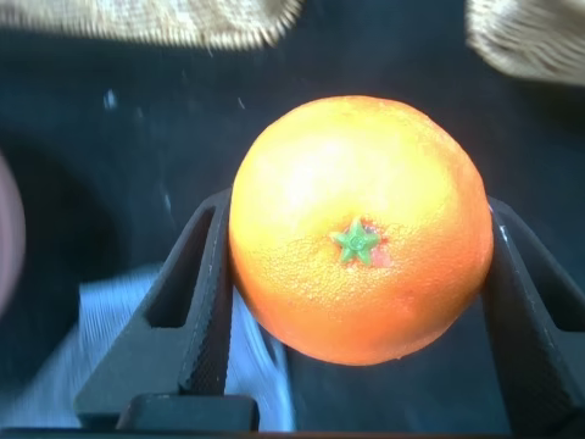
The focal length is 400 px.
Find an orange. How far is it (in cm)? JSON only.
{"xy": [357, 292], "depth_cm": 9.2}
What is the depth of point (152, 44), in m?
0.187
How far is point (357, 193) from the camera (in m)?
0.091
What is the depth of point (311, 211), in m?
0.091
